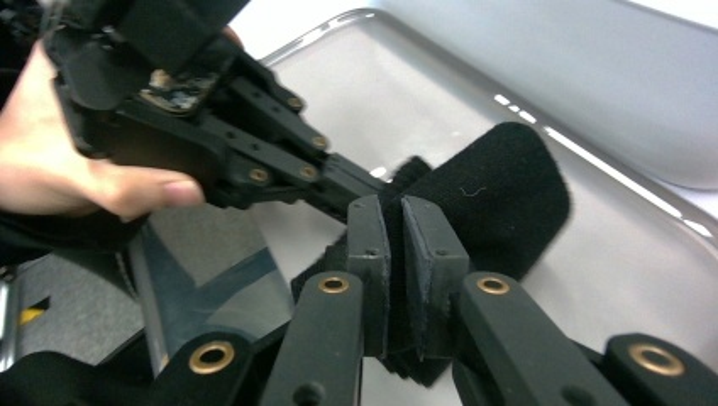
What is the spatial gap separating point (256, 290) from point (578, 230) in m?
0.155

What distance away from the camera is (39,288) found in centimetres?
110.7

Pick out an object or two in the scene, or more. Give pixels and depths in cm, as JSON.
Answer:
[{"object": "sock", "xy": [500, 195], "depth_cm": 9.8}]

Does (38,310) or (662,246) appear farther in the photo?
(38,310)

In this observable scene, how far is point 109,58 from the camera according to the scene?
0.121 metres

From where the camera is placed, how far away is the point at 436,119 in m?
0.223

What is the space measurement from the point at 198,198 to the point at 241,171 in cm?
1.9

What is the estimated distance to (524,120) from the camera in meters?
0.205

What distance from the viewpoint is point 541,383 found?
4.5 centimetres

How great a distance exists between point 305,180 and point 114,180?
0.223 ft

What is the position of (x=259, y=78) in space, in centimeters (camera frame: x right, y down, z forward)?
(-4.5, -5.7, 16.8)

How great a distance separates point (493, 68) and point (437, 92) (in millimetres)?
36

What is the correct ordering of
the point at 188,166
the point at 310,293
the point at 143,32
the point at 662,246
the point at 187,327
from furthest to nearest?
the point at 187,327 > the point at 662,246 > the point at 188,166 > the point at 143,32 > the point at 310,293

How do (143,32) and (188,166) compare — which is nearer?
(143,32)

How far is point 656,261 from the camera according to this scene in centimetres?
15.0

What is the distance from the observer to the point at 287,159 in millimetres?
153

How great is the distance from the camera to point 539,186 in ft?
0.337

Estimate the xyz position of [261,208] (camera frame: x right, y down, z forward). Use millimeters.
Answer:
(-56, 4, 214)
